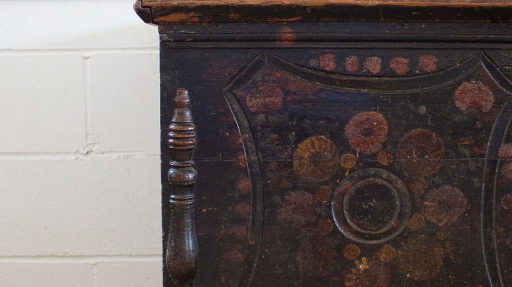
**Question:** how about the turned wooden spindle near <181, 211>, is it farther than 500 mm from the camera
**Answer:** yes

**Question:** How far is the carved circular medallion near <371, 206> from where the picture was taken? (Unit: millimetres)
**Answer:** about 1117 mm

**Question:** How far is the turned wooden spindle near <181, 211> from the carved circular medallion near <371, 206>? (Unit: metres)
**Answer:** about 0.282 m

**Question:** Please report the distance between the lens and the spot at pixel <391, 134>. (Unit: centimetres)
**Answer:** about 111.7 cm

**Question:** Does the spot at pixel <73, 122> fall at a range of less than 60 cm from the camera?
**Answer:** no

